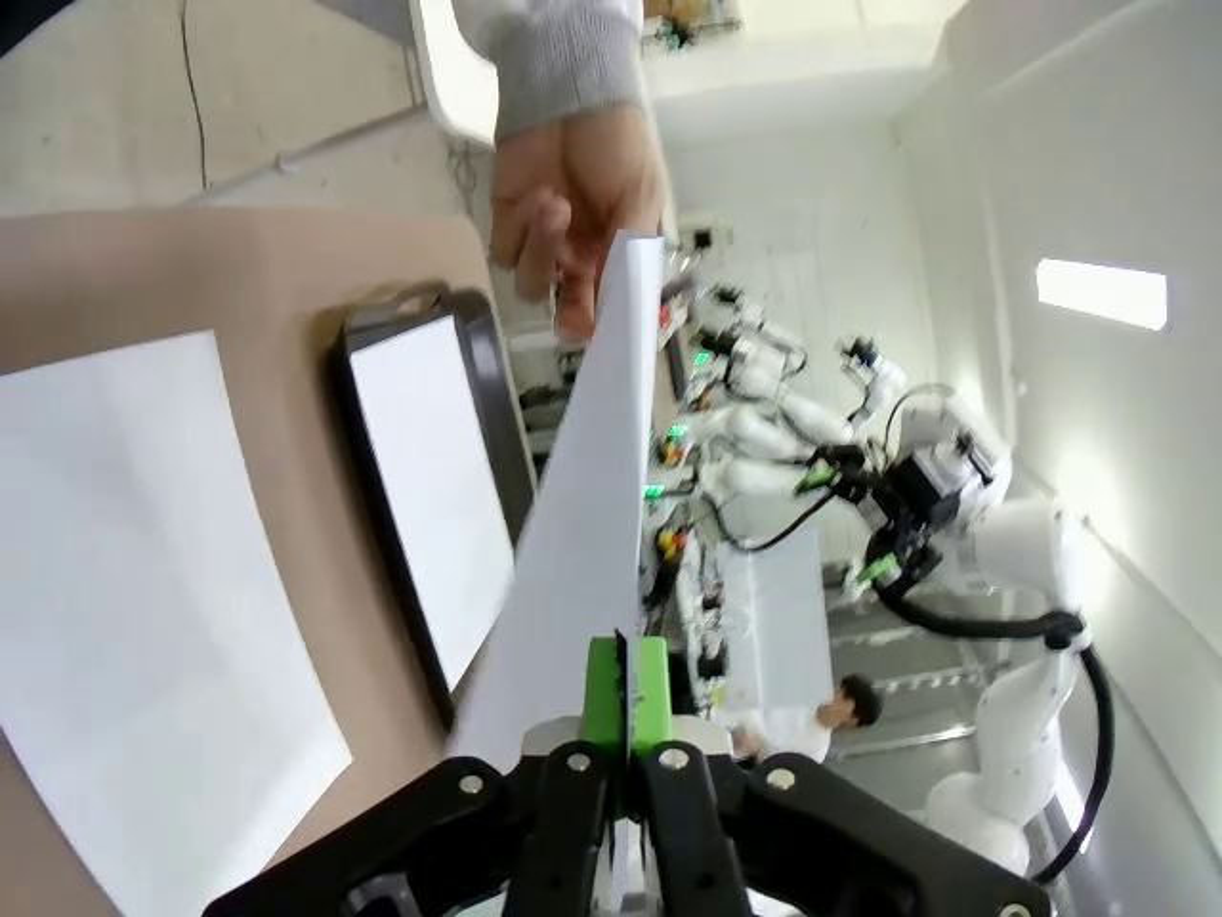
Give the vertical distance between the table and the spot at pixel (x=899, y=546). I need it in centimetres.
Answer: 40.2
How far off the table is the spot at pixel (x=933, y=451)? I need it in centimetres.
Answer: 45.0
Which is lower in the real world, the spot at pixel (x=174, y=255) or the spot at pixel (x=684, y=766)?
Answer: spot at pixel (x=174, y=255)
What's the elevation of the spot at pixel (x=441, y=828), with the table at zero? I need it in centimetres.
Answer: 24.5
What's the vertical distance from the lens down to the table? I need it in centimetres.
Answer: 29.6
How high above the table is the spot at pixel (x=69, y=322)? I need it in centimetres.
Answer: 0.0
